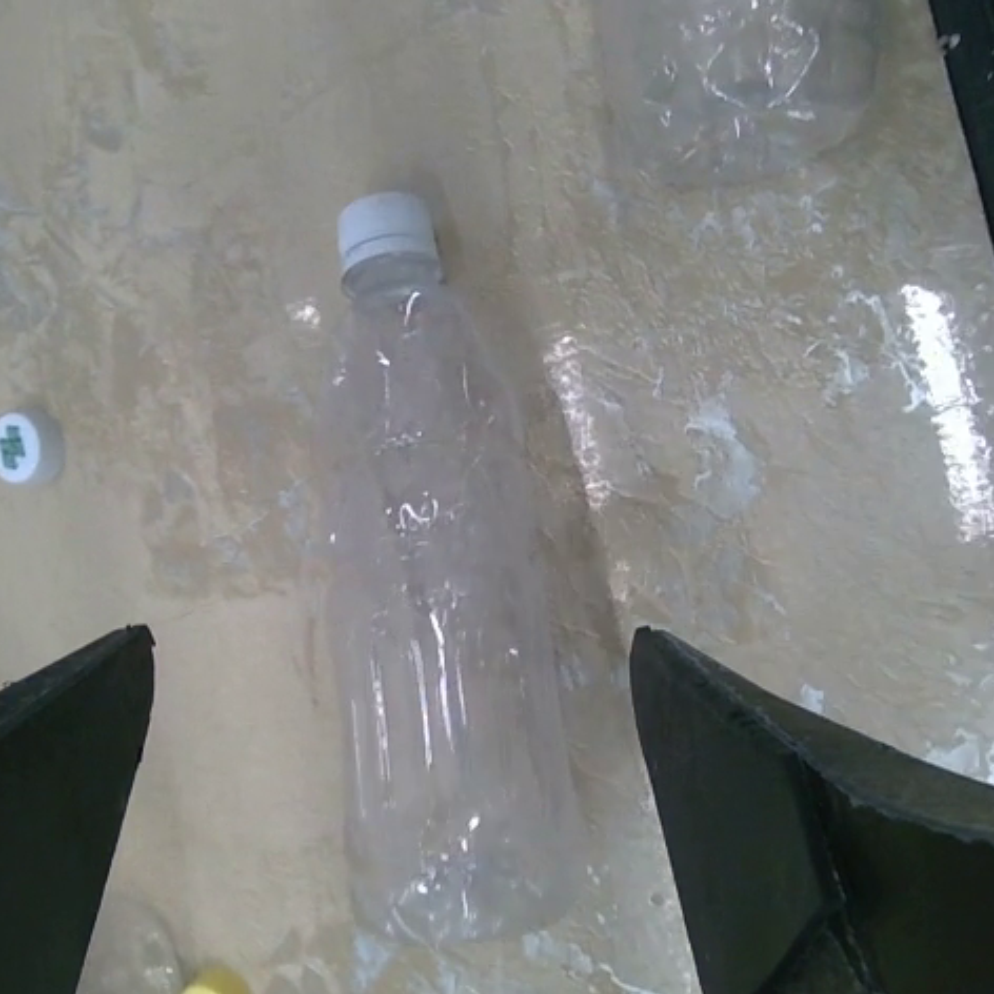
To keep a tool well away from the yellow cap near (213, 980), on which side of the white cap near (386, 222) should it wait, left or right in the image? Answer: right
Measuring each object's horizontal distance from the right edge of the image, which is closer, the white cap near (386, 222) or the bottle near (723, 89)? Answer: the bottle
If the yellow cap near (213, 980) and the bottle near (723, 89) traded places, would the bottle near (723, 89) then be on the left or right of the yellow cap near (213, 980) in the photo? Answer: left
If the image is read out row by row starting from the top, is the bottle near (723, 89) reached before the yellow cap near (213, 980)? Answer: yes
